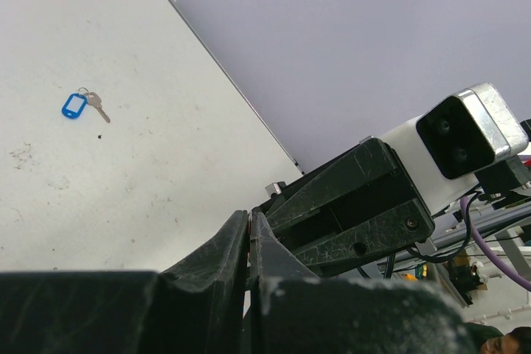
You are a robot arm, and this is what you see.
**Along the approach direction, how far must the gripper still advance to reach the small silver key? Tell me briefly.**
Close to 306mm.

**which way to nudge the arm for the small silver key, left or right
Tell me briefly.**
My answer: left.

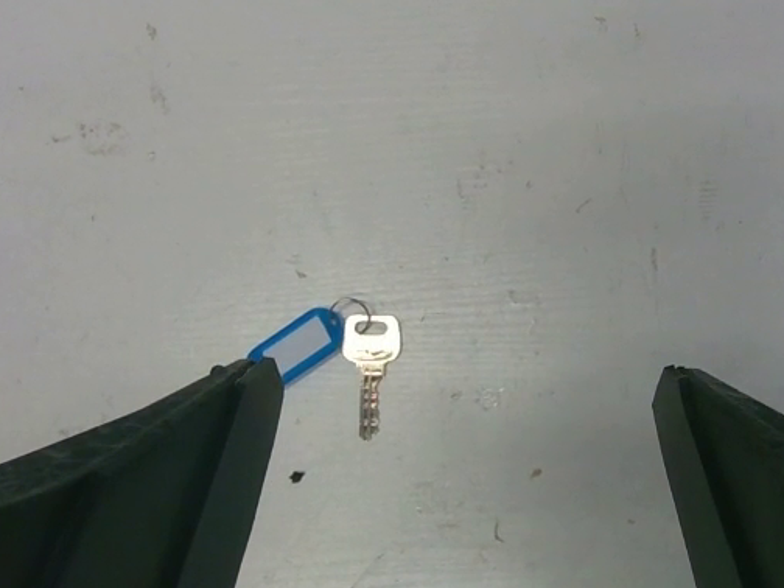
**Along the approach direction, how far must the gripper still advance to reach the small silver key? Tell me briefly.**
Close to 90mm.

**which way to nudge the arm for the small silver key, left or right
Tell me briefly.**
My answer: left.

